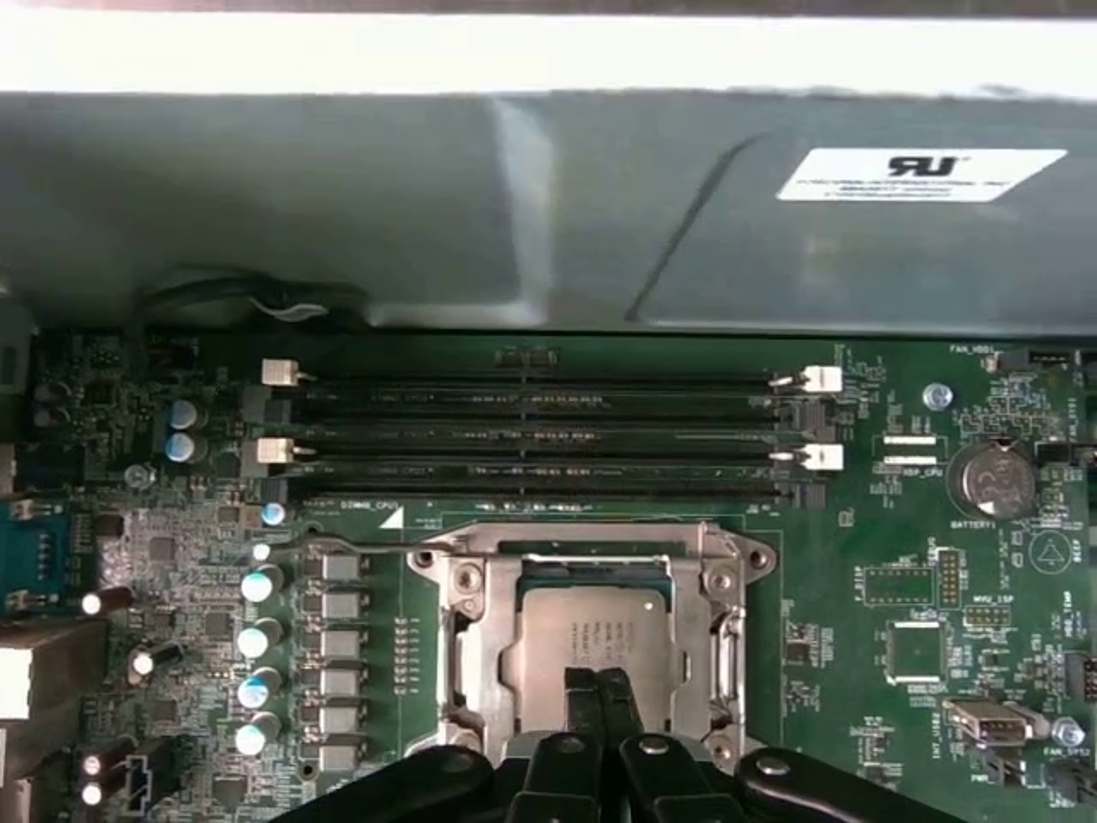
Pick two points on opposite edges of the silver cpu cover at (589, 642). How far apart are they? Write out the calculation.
Physical size: about 8.3 cm
Edges: (439, 639), (744, 646)
Apparent size = sqrt((744 - 439)^2 + (646 - 639)^2) = 305 px
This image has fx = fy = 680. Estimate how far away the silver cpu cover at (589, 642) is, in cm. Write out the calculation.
Depth = focal length * physical size / apparent size = 680 * 8.3 / 305 = 18.5 cm
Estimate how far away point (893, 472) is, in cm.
19.3
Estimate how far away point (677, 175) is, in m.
0.089
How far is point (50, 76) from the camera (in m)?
0.045
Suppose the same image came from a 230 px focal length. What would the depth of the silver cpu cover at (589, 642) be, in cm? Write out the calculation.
Depth = focal length * physical size / apparent size = 230 * 8.3 / 305 = 6.3 cm
